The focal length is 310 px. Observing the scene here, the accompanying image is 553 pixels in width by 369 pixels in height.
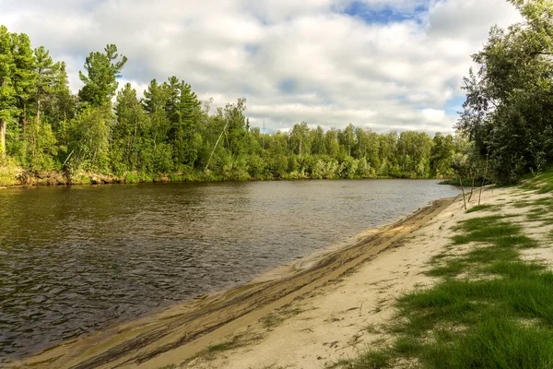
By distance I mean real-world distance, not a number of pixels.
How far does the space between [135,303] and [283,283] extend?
5.27m

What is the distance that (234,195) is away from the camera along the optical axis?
171ft

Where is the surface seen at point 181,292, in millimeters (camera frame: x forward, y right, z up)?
(11617, -3607, -4095)

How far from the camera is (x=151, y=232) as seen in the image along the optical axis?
21.4 metres

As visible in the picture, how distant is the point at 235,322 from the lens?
27.1ft

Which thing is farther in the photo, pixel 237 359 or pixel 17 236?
pixel 17 236

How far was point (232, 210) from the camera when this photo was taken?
3322 cm

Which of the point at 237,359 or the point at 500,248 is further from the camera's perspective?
the point at 500,248

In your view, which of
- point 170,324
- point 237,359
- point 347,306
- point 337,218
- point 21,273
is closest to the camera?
point 237,359

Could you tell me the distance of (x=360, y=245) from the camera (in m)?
17.2

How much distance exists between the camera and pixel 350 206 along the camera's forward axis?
38156 mm

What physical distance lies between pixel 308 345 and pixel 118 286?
9.34 m

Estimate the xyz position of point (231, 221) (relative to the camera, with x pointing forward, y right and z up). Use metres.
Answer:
(26.52, -3.86, -3.22)

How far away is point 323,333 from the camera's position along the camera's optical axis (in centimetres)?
600

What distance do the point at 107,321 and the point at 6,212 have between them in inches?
1033

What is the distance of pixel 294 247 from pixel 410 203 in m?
29.6

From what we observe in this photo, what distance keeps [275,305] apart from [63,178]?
246 ft

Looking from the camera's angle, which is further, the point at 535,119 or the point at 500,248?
the point at 535,119

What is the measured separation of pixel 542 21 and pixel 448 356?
42137 mm

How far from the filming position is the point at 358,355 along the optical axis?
4.73 meters

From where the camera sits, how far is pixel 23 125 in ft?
214

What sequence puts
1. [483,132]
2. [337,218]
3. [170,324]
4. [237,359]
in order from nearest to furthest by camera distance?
[237,359], [170,324], [337,218], [483,132]

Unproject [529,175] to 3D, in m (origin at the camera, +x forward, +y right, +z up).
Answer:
(31.14, 25.65, 0.89)
